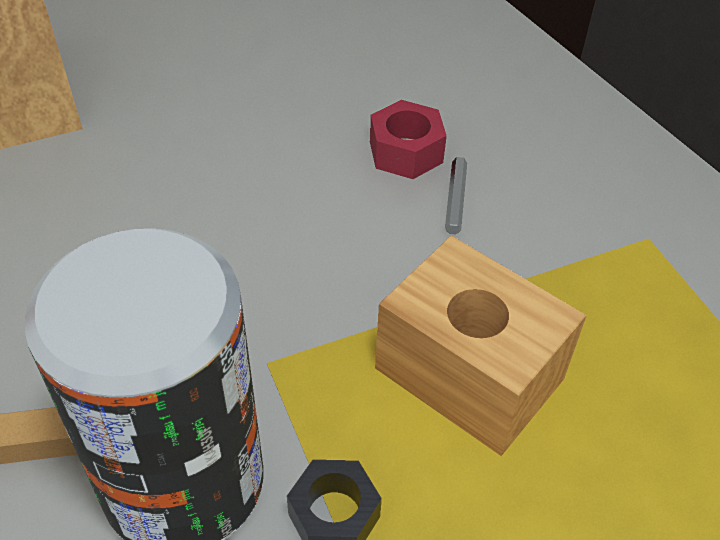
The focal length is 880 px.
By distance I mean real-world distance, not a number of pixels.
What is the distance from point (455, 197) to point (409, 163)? 0.033 meters
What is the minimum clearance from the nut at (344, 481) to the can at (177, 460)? 0.013 meters
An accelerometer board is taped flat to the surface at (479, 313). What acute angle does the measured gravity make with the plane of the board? 0 degrees
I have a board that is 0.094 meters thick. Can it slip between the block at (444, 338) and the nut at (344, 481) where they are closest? nope
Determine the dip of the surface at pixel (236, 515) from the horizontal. 90 degrees
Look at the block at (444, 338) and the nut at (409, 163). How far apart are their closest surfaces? 0.087 meters
